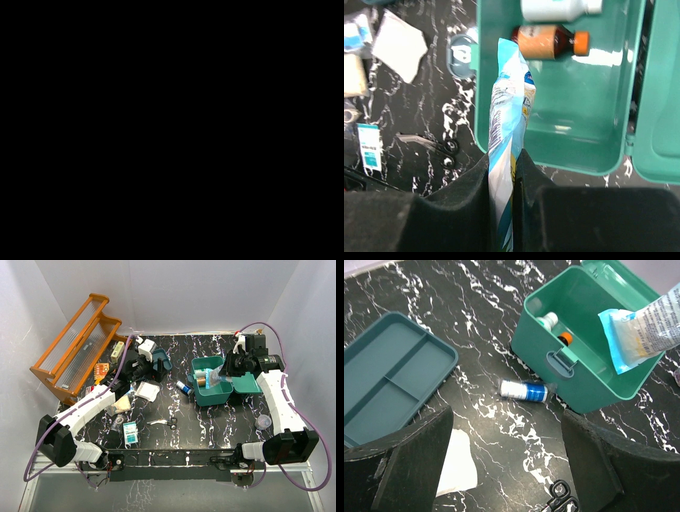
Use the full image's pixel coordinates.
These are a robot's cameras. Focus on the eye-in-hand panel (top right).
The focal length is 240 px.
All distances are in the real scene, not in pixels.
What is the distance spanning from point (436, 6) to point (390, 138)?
277mm

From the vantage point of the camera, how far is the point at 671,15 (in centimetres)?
19.8

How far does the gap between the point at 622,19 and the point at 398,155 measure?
0.471 meters

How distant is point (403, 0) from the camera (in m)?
0.424

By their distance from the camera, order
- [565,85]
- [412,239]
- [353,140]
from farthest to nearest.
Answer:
[353,140] > [565,85] > [412,239]

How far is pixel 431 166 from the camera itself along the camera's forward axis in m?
0.471

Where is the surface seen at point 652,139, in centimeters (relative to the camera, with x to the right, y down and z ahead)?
(14.3, 1.4, 23.6)

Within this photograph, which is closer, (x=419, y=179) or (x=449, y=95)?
(x=449, y=95)

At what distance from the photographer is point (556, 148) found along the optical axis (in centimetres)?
29.4

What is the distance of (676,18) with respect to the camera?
199 mm

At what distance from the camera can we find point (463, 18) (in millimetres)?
387

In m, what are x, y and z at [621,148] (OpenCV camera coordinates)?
(0.100, 0.021, 0.213)

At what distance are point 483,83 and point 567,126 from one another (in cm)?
15.1

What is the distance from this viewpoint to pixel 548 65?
34.7cm

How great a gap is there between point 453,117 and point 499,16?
21.0cm

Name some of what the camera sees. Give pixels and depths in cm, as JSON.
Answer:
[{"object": "blue-edged pouch", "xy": [507, 112], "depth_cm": 13.6}, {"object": "amber bottle", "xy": [545, 42], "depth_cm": 29.9}]

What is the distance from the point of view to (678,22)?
20.0 centimetres

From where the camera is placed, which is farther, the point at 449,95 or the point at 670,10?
the point at 449,95
